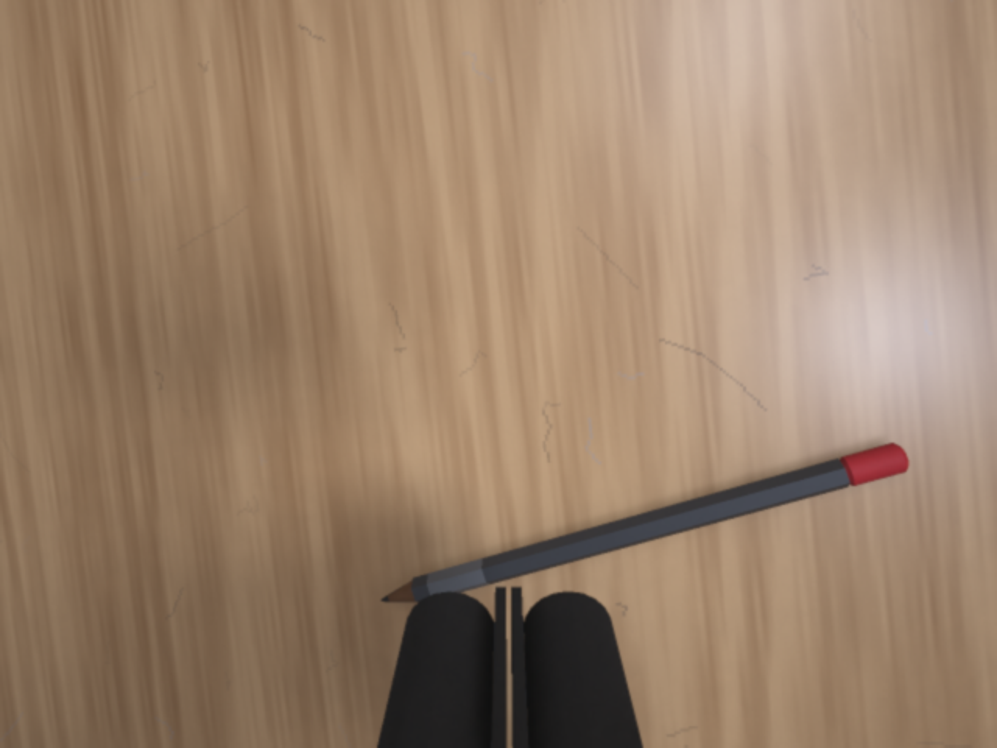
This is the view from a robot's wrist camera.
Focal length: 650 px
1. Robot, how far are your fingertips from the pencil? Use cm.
approximately 7.2 centimetres
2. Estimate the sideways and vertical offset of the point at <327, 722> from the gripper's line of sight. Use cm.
left: 5.0 centimetres; down: 8.0 centimetres
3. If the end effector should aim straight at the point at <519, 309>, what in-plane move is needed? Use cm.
right: 0.3 centimetres; up: 3.5 centimetres
